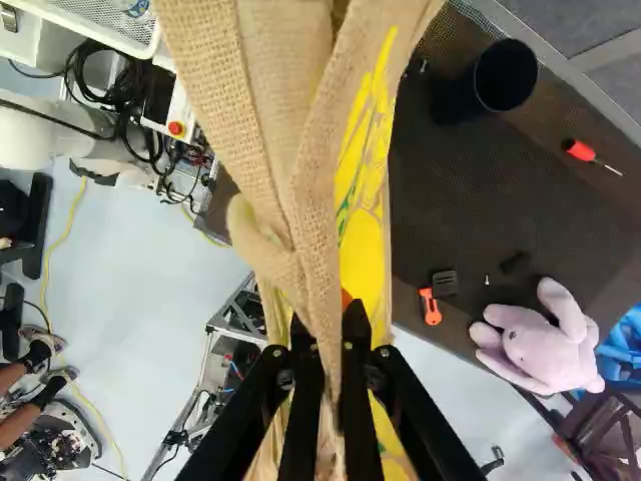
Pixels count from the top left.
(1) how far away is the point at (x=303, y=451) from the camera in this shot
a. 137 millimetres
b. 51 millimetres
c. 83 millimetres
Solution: c
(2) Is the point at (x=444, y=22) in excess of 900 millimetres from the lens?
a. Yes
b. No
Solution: b
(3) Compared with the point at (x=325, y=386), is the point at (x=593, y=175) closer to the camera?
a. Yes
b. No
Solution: b
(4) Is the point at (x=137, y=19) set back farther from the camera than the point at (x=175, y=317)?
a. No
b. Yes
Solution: a
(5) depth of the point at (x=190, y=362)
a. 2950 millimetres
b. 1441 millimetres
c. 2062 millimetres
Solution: b
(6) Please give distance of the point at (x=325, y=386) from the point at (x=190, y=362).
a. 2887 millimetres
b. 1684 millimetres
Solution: b
